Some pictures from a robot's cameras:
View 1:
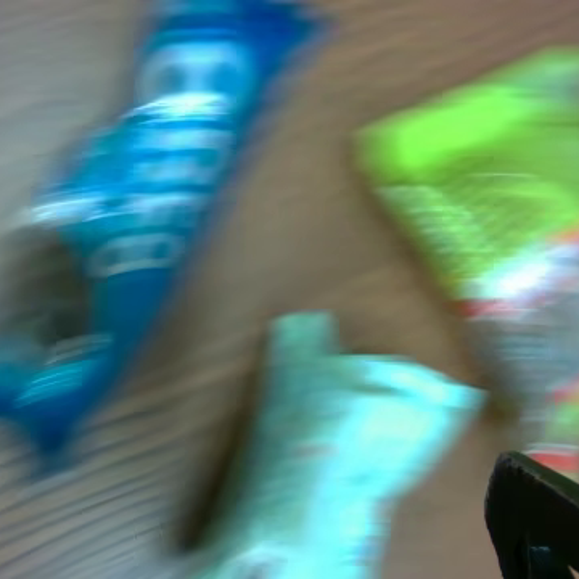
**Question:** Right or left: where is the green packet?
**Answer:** Right

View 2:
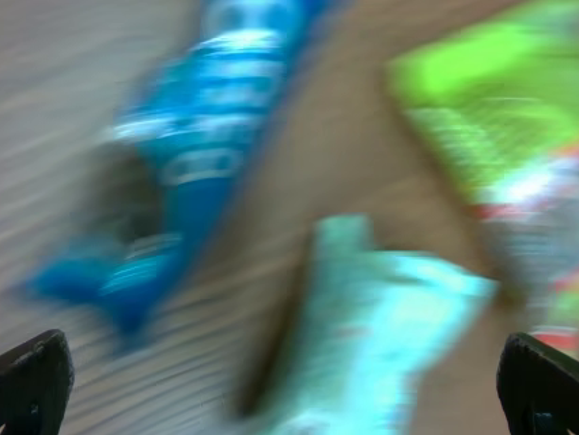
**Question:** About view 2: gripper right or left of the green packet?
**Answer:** Left

